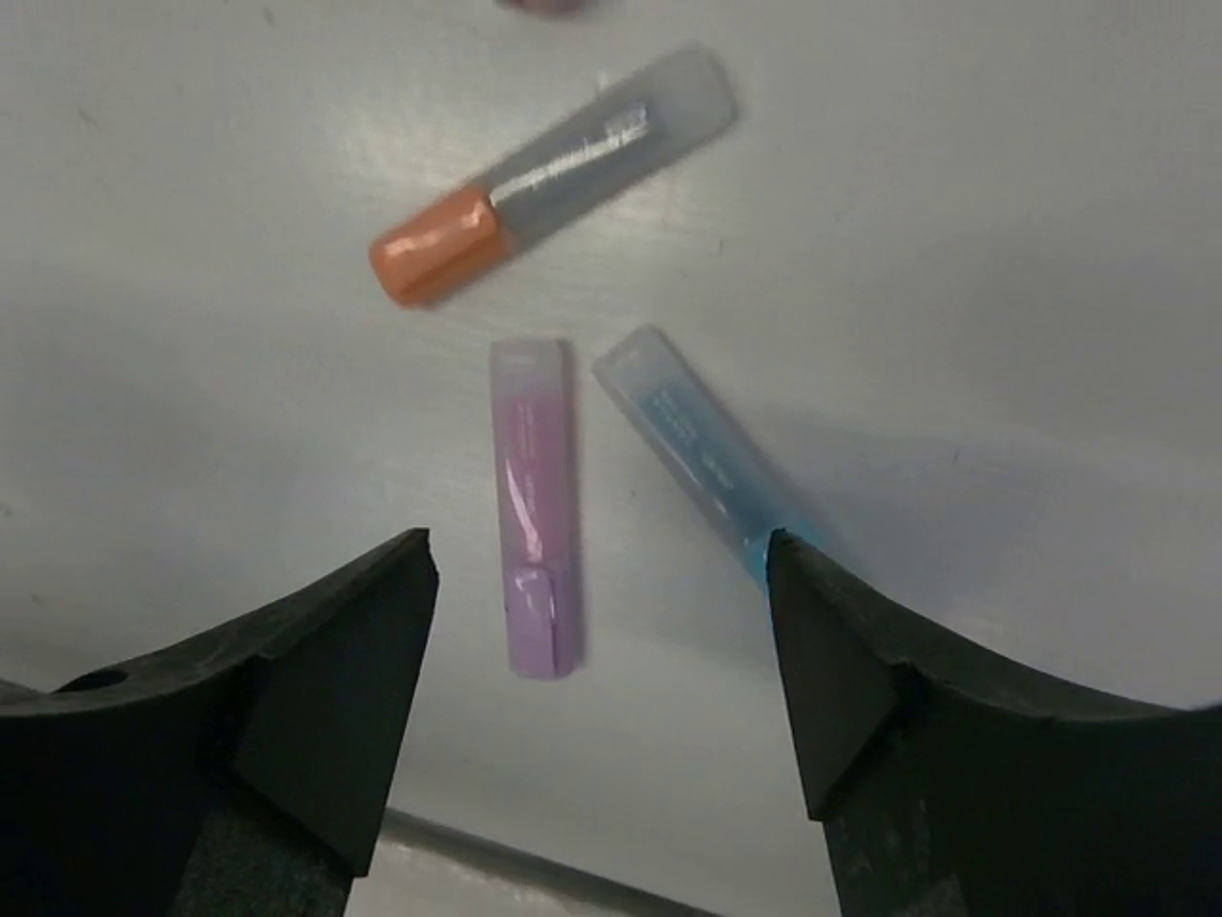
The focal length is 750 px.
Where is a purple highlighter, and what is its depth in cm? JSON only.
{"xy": [531, 409], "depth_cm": 24.3}
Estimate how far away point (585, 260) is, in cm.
23.0
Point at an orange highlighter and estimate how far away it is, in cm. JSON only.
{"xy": [673, 106], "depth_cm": 20.6}
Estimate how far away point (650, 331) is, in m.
0.228
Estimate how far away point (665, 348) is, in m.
0.227
